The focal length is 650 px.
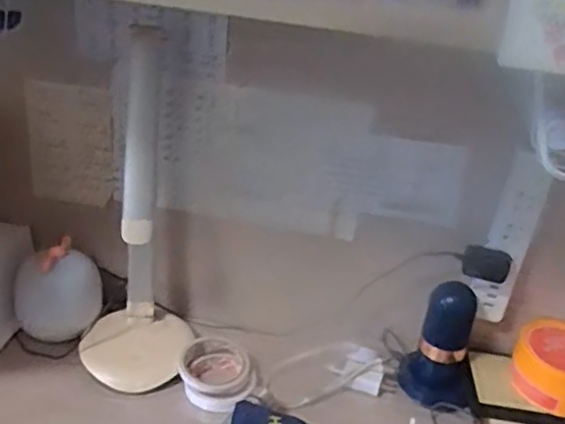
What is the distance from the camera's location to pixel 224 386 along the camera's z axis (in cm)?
83.7

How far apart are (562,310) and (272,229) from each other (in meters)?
0.396

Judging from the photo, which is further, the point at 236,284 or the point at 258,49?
the point at 236,284

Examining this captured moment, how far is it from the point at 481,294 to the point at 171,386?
413 mm

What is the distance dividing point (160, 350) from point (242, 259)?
0.169m

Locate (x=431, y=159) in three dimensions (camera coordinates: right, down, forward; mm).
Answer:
(180, -64, 787)

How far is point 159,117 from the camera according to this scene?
84.4cm

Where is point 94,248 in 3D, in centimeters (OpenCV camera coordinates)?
(-27.9, 5.4, 96.4)

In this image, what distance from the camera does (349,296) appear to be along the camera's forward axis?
882 mm

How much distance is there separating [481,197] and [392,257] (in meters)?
0.141

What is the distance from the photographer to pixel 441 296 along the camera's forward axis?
811 millimetres

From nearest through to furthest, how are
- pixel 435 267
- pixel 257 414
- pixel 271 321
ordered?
pixel 257 414, pixel 435 267, pixel 271 321

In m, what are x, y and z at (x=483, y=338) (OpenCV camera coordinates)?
(0.269, 0.170, 0.872)

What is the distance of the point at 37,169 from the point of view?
0.907 m

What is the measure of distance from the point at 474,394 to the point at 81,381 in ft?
1.630

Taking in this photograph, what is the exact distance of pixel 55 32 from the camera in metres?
0.727

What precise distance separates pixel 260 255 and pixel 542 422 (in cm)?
41.8

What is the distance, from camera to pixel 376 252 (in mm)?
855

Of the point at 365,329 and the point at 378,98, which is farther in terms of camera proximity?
the point at 365,329

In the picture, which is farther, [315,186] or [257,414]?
[315,186]

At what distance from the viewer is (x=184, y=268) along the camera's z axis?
96.9 centimetres

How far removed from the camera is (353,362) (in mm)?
860

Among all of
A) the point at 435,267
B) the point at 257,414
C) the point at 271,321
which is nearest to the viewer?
the point at 257,414
